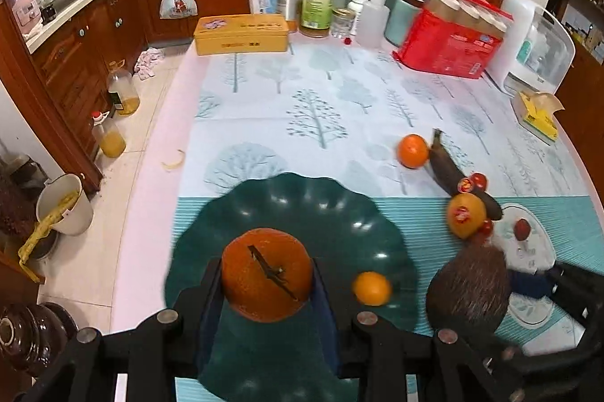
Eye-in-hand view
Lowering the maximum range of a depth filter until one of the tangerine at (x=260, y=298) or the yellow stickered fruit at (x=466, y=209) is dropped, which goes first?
the yellow stickered fruit
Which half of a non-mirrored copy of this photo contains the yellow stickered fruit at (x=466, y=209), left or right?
right
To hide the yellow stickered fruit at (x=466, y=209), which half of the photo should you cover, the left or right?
right
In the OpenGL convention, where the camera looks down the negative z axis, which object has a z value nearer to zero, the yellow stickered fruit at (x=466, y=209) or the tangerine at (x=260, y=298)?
the tangerine
